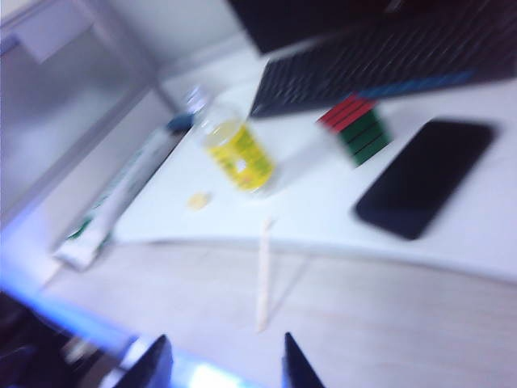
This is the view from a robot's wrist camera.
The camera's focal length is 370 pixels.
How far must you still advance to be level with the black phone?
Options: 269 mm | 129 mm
269 mm
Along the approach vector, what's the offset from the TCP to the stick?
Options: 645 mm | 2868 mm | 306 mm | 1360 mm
306 mm
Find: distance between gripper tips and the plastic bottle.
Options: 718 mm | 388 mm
388 mm
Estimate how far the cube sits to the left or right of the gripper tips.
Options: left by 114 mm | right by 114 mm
right by 114 mm
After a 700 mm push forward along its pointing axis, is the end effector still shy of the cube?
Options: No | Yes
No
